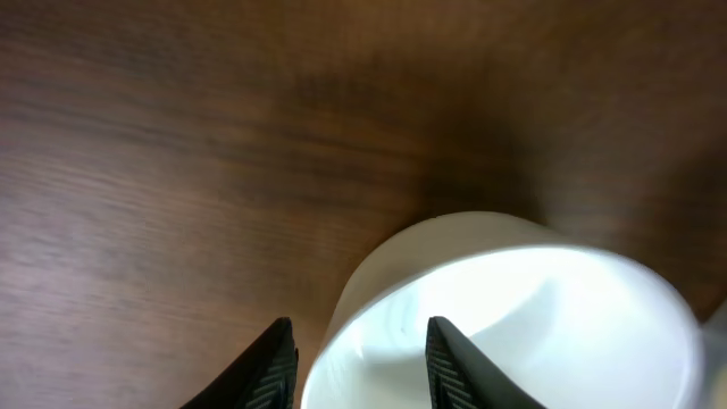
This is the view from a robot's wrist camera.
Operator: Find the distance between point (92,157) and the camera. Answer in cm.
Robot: Its depth is about 12.1 cm.
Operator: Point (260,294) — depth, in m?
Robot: Point (260,294) sits about 0.146 m away.
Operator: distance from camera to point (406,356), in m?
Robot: About 0.161 m.
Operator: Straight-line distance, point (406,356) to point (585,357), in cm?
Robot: Roughly 7.1 cm in a straight line.
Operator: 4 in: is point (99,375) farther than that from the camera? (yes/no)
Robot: Yes.
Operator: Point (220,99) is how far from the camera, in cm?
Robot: Looks like 11.6 cm.
